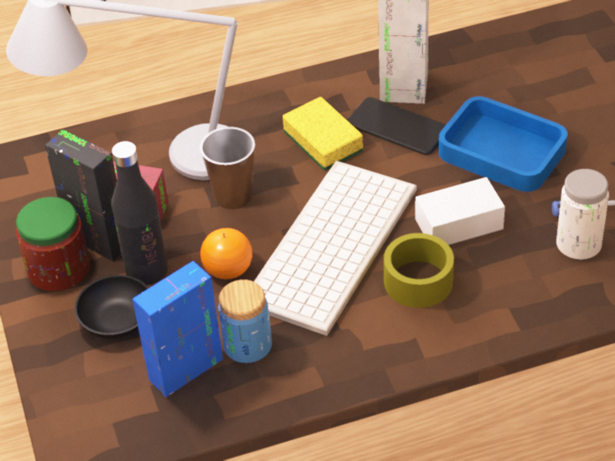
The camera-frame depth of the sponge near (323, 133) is 2.18 m.
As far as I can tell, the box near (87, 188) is 1.98 m from the camera.
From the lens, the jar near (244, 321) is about 1.87 m away.
